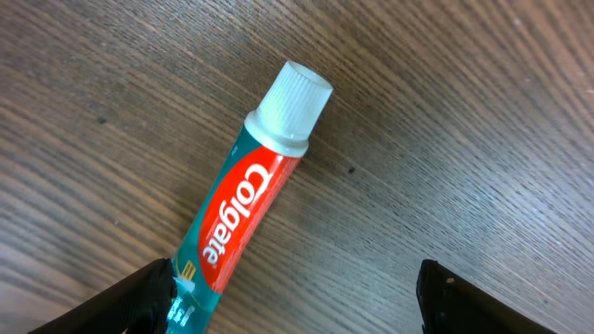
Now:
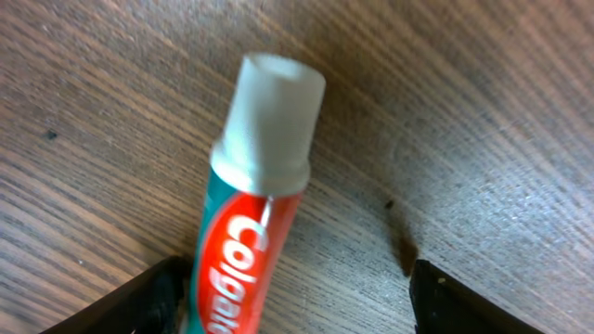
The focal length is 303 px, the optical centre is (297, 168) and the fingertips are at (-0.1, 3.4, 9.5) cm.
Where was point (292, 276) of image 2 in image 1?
[280, 231]
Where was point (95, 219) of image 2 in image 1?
[129, 186]
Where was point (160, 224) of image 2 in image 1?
[179, 189]
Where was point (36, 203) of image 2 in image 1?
[85, 174]
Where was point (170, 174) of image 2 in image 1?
[187, 150]
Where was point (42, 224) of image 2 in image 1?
[88, 191]
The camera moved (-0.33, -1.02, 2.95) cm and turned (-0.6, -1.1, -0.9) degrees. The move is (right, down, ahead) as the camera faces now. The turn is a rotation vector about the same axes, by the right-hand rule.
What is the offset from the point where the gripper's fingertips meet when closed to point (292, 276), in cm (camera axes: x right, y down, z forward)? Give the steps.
In image 1: (280, 231)
Lens distortion: small
With the camera's turn undone = (280, 231) rotated by (0.6, 1.1, 0.9) degrees = (285, 227)
Disparity in y = 227 − 276 = -49 px
Pixels from centre = 227 − 168 = 59 px
Depth = (focal length × move down − pixels from centre × move ahead) / disparity = (303 × (-1.02) − 59 × 2.95) / (-49) = (-309.06 − 174.05) / (-49) = -483.11 / (-49) = 9.9 cm
Right of the camera = (x − centre x) × depth / focal length = (292 − 297) × 9.9 / 303 = -0.2 cm
Down from the camera = (y − centre y) × depth / focal length = (276 − 168) × 9.9 / 303 = 3.5 cm
From the fingertips = (right, down, depth) − fingertips = (-0.2, 3.5, 9.9) − (-0.1, 3.4, 9.5) = (-0.1, 0.1, 0.4) cm
Between the fingers? yes
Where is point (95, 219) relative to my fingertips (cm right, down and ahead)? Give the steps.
In image 1: (129, 186)
Lens distortion: small
With the camera's turn undone = (129, 186) rotated by (0.6, 1.1, 0.9) degrees = (136, 180)
Disparity in x = 136 − 95 = 41 px
Pixels from centre = 136 − 297 = -161 px
Depth = (focal length × move right − pixels from centre × move ahead) / disparity = (303 × (-0.33) − (-161) × 2.95) / 41 = (-99.99 − (-474.95)) / 41 = 374.96 / 41 = 9.1 cm
Right of the camera = (x − centre x) × depth / focal length = (95 − 297) × 9.1 / 303 = -6.1 cm
Down from the camera = (y − centre y) × depth / focal length = (219 − 168) × 9.1 / 303 = 1.5 cm
From the fingertips = (right, down, depth) − fingertips = (-6.1, 1.5, 9.1) − (-0.1, 3.4, 9.5) = (-6.0, -1.9, -0.4) cm
Between the fingers? no
